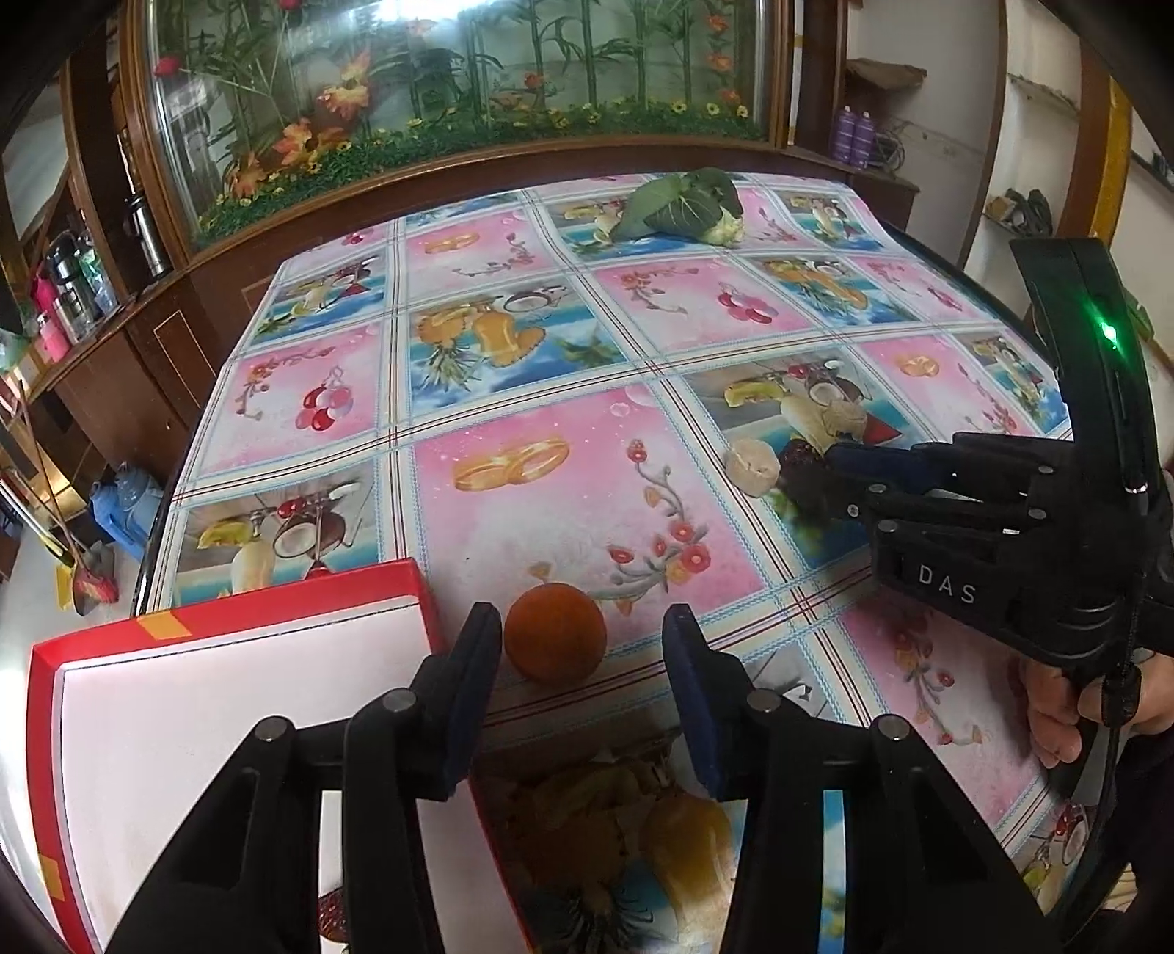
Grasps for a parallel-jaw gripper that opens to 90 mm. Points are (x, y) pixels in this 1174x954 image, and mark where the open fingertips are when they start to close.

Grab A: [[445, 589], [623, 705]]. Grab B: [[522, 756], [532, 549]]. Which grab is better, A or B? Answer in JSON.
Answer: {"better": "B", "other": "blocked"}

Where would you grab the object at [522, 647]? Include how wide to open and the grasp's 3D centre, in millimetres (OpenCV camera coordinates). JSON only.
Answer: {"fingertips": [[487, 639], [637, 650]], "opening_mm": 50, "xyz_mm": [-7, 49, 144]}

